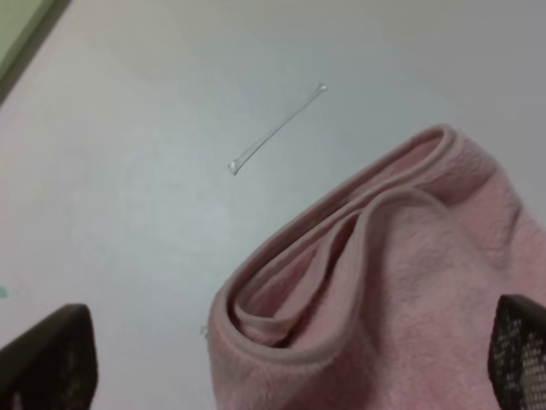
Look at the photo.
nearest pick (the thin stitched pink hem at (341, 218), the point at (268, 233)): The thin stitched pink hem at (341, 218).
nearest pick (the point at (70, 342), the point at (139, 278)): The point at (70, 342).
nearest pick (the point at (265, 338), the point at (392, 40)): The point at (265, 338).
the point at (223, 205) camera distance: 33 cm.
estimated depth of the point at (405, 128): 33 cm.
